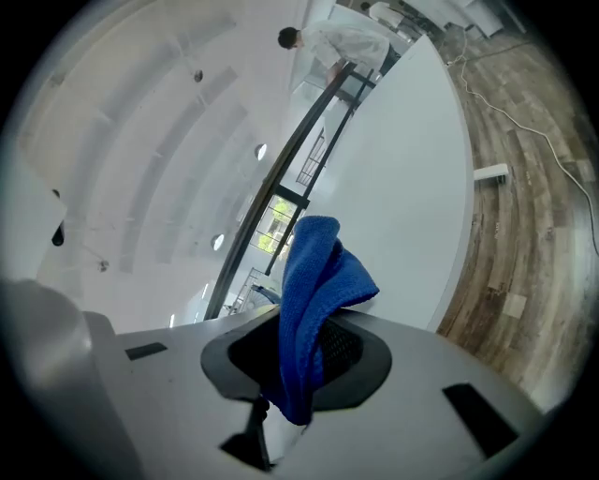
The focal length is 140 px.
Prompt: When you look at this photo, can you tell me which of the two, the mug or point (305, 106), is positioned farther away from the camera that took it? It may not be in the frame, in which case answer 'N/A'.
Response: N/A

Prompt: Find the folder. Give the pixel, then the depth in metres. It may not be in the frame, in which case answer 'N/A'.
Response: N/A

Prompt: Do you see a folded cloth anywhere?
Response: yes

